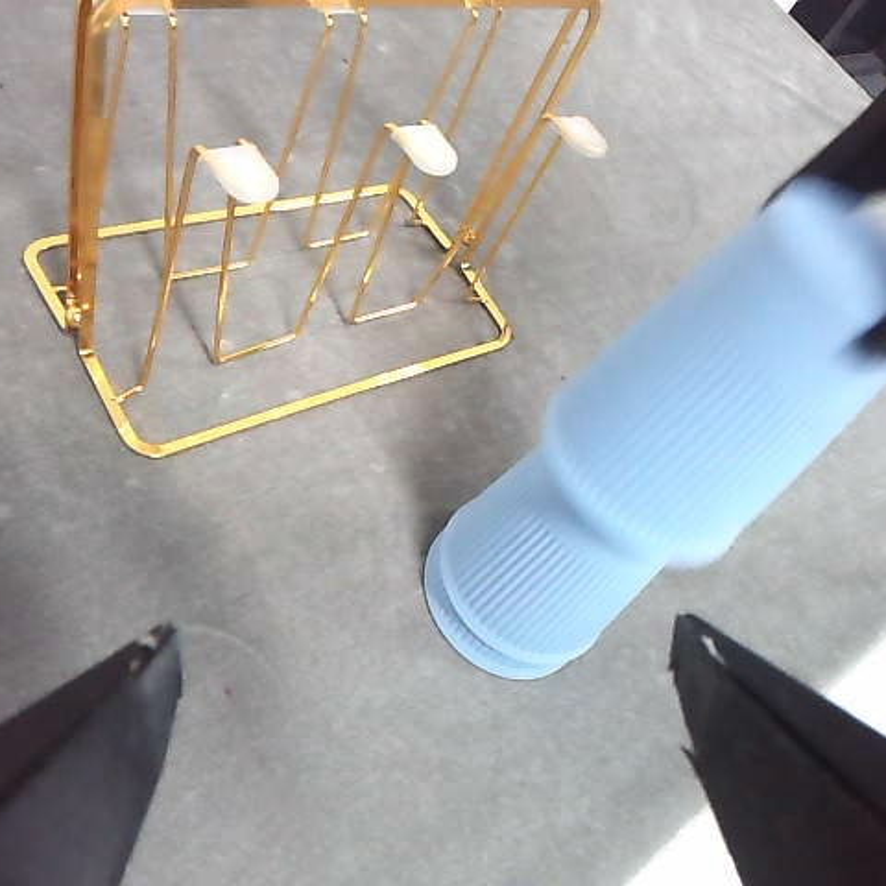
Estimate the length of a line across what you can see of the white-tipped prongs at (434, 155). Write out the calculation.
True span ~ 2.7 cm
Endpoints: (407, 124), (450, 174)
Span in pixels = sqrt((450 - 407)**2 + (174 - 124)**2) = 66 px
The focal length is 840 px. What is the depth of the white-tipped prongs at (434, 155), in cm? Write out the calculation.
Distance = focal length * true span / span in pixels = 840 * 2.7 / 66 = 34.4 cm
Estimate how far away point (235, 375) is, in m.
0.412
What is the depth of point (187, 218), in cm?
45.4
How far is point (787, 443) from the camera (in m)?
0.250
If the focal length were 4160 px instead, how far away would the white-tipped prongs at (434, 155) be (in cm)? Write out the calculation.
Distance = focal length * true span / span in pixels = 4160 * 2.7 / 66 = 170.2 cm
